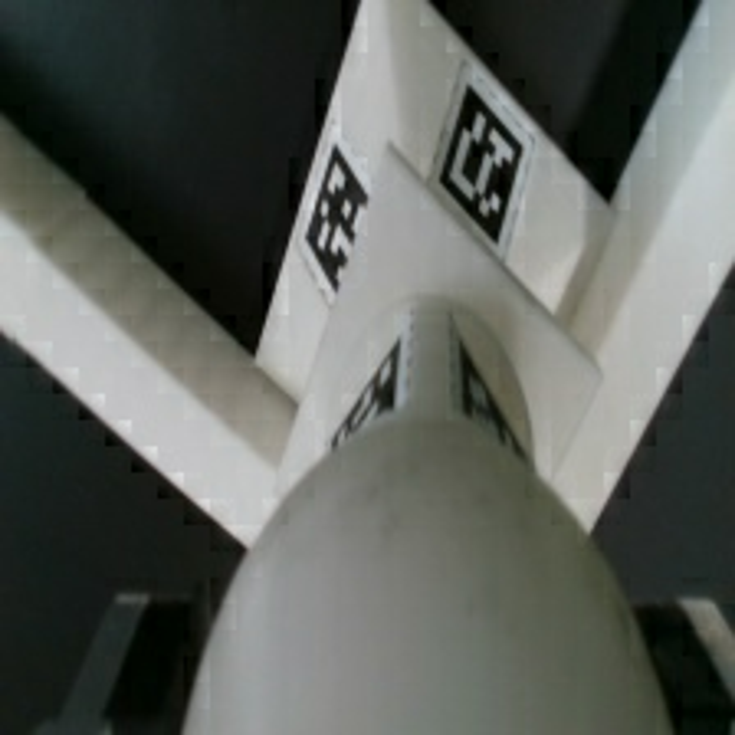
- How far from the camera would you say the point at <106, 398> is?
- about 0.164 m
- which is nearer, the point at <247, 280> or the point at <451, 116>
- the point at <451, 116>
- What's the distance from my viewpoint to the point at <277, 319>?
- about 0.174 m
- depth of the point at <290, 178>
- about 0.175 m
